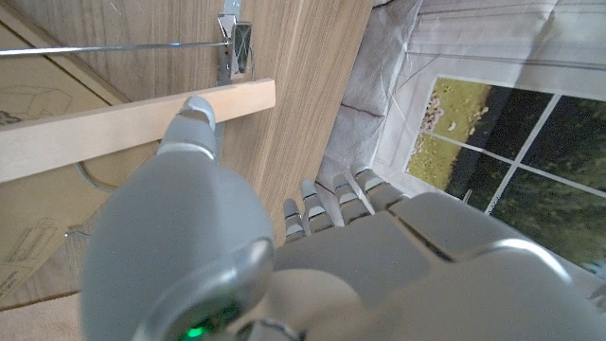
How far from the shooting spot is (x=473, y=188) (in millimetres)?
299

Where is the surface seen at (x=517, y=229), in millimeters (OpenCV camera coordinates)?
(277, 63, 266)

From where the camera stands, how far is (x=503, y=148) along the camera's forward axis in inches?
10.47

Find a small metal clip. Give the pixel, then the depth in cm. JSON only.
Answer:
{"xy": [233, 49], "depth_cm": 18.4}

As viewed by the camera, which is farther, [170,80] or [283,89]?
[283,89]

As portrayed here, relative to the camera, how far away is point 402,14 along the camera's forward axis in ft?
1.151

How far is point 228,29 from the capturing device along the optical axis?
181 millimetres

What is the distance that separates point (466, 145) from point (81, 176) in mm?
428

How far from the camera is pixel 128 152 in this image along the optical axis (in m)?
0.173

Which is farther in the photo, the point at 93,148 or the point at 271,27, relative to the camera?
the point at 271,27

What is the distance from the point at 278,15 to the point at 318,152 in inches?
10.17

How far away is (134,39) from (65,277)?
0.856ft

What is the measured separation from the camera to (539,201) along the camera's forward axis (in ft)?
0.805

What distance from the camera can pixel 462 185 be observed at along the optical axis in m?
0.311

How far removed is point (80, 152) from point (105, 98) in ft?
0.130

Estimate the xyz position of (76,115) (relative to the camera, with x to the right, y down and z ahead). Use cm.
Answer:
(-14.8, -3.7, 14.1)

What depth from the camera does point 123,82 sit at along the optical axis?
0.206 metres

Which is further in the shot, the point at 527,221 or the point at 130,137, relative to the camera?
the point at 527,221
